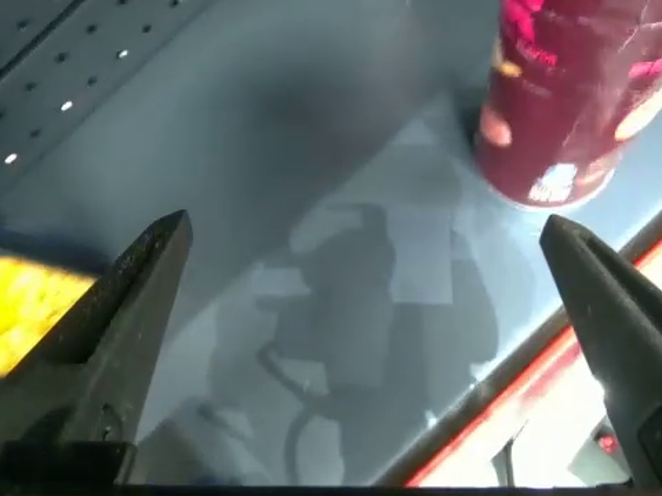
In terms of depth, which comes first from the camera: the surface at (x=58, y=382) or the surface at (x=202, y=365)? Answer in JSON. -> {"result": "surface at (x=58, y=382)"}
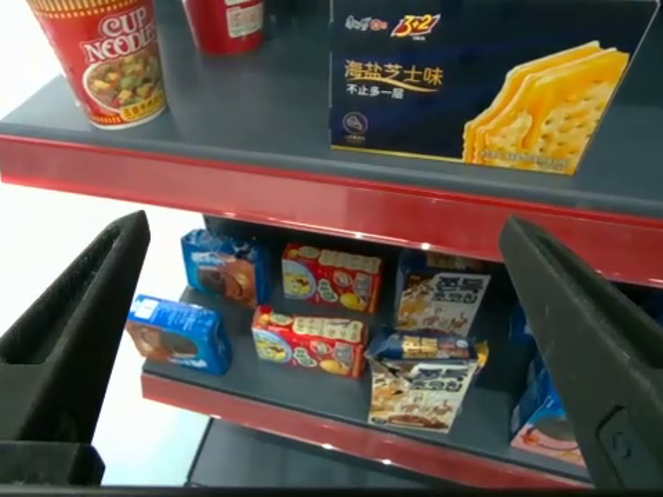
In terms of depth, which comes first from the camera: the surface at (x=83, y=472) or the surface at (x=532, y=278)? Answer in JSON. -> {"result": "surface at (x=83, y=472)"}
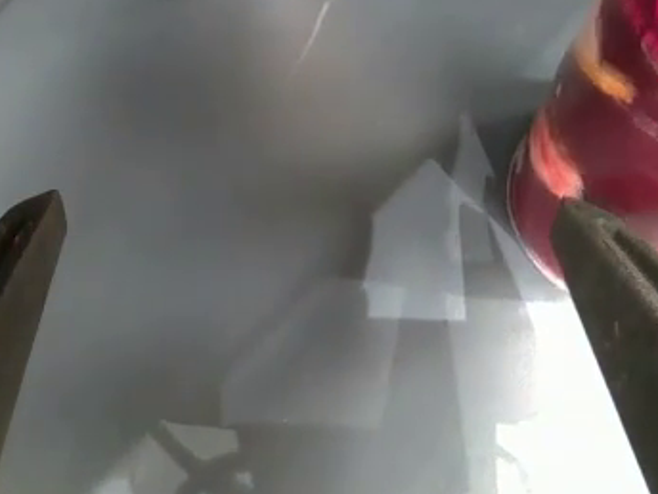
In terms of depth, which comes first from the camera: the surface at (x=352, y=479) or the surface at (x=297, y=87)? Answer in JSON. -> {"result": "surface at (x=352, y=479)"}
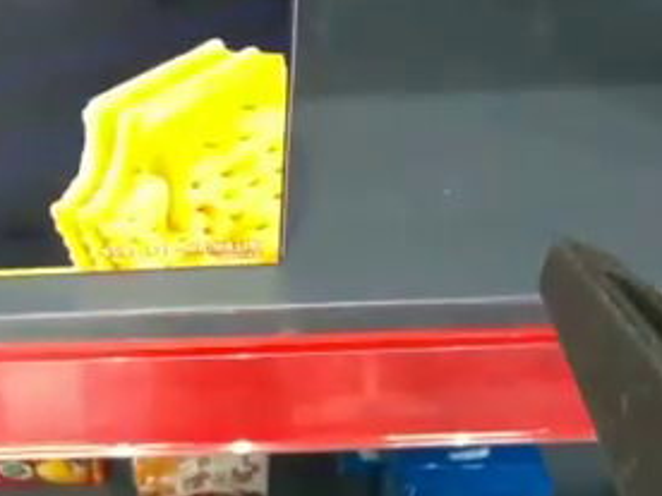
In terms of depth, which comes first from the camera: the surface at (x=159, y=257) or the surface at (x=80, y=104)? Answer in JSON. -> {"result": "surface at (x=80, y=104)"}
